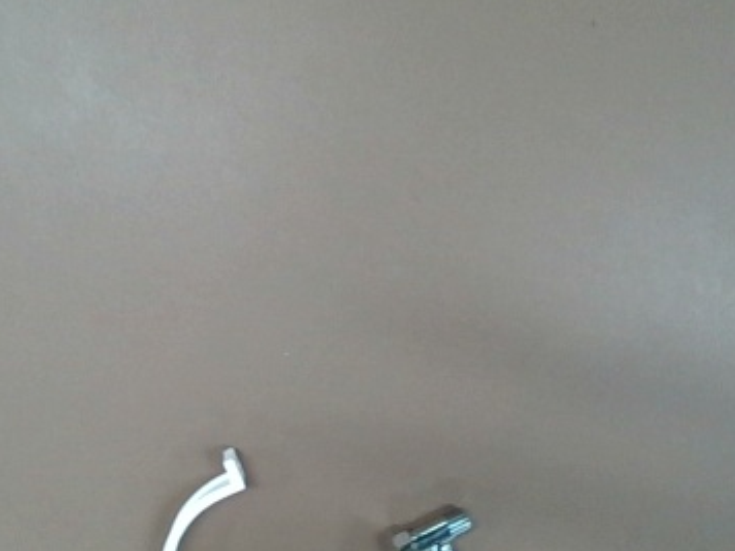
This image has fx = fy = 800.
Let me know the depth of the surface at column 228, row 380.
0.589 m.
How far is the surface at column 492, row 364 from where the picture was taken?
0.604 m.
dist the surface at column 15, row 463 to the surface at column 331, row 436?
0.242 m.
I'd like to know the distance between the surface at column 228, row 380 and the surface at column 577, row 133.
0.310 m.
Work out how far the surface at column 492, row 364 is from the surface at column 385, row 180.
0.158 m.
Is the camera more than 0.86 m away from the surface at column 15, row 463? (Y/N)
N.
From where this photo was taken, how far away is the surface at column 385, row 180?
0.586 m.
